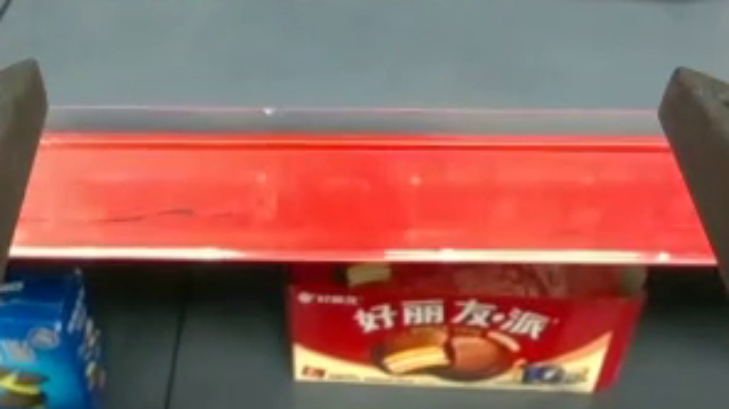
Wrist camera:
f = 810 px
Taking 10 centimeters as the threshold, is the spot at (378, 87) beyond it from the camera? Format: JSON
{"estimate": true}
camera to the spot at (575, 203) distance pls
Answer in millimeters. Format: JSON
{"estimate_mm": 269}
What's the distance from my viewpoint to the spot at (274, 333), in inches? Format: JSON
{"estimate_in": 28.3}
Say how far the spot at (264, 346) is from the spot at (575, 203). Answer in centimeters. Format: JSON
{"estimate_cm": 48.4}
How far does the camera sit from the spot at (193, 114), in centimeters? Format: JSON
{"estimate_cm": 25.5}
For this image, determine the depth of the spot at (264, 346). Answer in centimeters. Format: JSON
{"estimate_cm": 71.1}
